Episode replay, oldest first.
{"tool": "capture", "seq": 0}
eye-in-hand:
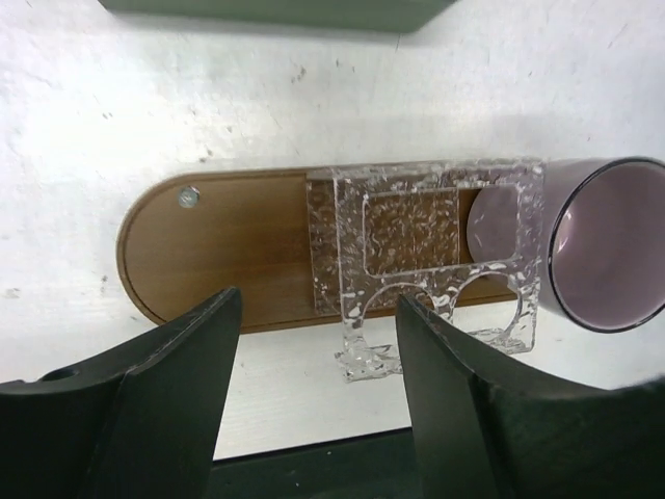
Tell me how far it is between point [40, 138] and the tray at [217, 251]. About 0.122 m
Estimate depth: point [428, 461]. About 0.099 m
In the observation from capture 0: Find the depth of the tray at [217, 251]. About 0.244 m
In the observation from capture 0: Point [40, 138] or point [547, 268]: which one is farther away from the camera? Point [40, 138]
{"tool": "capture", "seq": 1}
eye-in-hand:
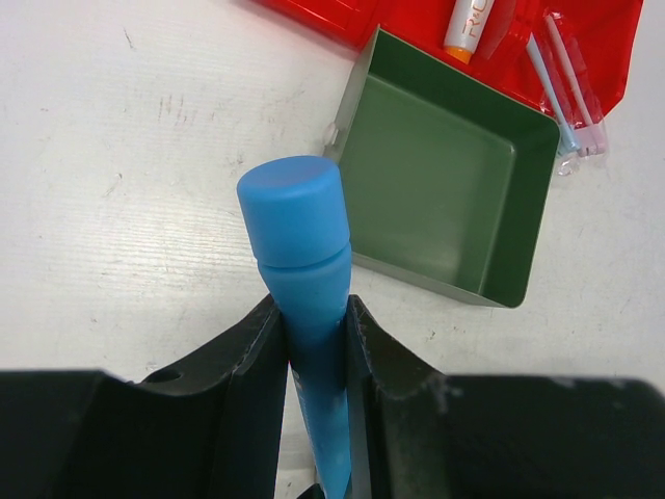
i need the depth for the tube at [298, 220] About 0.101 m
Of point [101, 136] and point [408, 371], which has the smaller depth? Point [408, 371]
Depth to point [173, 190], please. About 0.334 m
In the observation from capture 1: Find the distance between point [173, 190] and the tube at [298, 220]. About 0.267 m
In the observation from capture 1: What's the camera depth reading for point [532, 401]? About 0.032 m
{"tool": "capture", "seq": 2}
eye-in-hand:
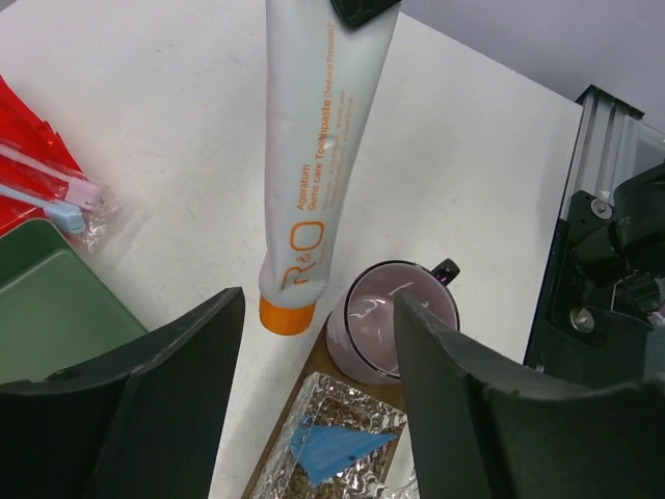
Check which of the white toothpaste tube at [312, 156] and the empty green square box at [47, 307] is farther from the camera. The empty green square box
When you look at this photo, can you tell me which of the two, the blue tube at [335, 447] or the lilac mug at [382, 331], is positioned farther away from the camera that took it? The lilac mug
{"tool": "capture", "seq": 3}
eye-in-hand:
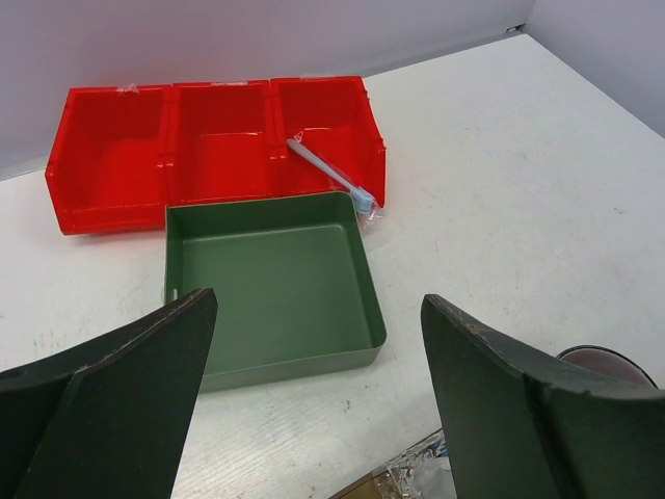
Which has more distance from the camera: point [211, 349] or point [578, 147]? Point [578, 147]
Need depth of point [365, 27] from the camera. About 0.639 m
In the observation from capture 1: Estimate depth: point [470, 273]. About 0.400 m
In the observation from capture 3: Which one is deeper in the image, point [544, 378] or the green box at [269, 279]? The green box at [269, 279]
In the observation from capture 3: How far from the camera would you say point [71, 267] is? About 0.448 m
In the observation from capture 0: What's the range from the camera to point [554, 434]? About 0.048 m
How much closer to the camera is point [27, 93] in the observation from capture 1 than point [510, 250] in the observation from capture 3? 0.185 m
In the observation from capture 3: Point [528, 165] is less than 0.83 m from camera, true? Yes
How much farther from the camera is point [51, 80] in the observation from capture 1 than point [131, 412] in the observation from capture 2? 0.248 m
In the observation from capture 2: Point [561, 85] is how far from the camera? About 0.629 m
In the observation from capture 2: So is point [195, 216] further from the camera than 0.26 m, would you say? Yes
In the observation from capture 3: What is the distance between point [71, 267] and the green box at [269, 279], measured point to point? About 0.220 m
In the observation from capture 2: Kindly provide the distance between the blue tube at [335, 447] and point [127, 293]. About 0.253 m
